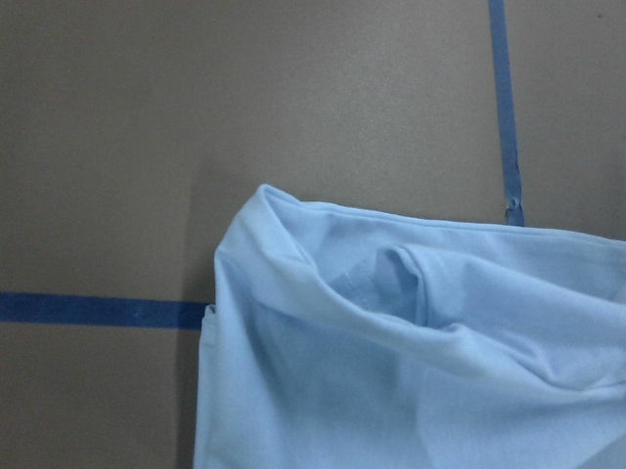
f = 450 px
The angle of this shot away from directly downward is 21 degrees.
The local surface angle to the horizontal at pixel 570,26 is 0 degrees.
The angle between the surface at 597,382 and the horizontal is 3 degrees.
